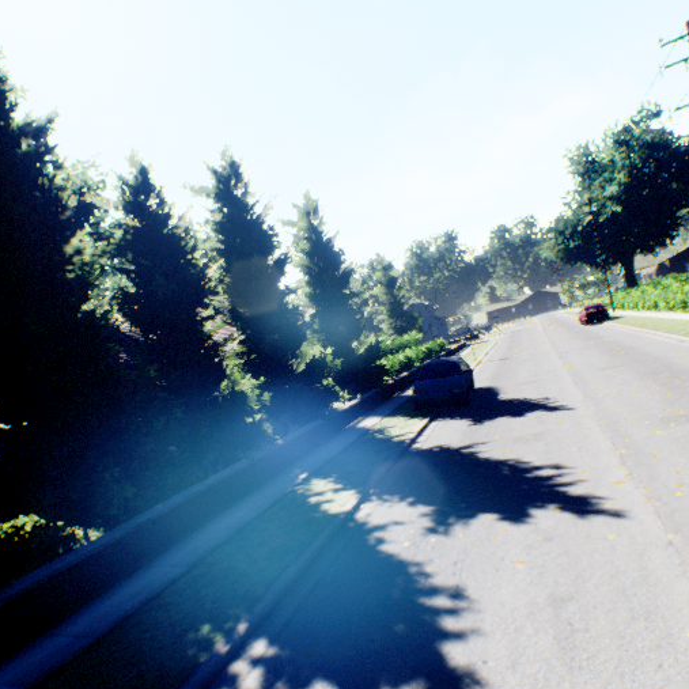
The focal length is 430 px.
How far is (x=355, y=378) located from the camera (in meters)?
21.1

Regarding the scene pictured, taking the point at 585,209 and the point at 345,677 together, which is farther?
the point at 585,209

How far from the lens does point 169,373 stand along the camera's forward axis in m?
11.2

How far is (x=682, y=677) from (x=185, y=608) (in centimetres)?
520

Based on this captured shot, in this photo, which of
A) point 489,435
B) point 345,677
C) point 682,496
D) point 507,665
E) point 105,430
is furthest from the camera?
point 489,435

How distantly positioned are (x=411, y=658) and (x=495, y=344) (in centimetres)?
4347

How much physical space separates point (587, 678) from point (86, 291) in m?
9.24

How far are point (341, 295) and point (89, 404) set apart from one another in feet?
49.4

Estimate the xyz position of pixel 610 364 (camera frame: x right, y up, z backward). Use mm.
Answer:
(9875, -842, -16850)

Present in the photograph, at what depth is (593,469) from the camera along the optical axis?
7282 mm

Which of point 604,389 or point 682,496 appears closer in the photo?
point 682,496

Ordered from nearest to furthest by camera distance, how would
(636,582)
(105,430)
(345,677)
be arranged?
(345,677) → (636,582) → (105,430)

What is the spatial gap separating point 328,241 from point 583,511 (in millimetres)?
18818

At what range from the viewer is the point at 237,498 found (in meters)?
10.1

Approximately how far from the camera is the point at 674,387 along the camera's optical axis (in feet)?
37.1

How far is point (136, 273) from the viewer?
38.0ft

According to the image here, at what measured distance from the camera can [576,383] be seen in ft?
48.4

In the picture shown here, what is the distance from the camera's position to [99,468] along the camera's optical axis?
723cm

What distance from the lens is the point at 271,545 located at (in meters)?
6.83

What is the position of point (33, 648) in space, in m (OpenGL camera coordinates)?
(-4.09, -4.00, -5.19)

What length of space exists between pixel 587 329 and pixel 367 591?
35.7 metres

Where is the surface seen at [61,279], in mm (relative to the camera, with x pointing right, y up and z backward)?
(-5336, 1205, -7987)

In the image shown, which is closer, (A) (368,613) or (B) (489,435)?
(A) (368,613)
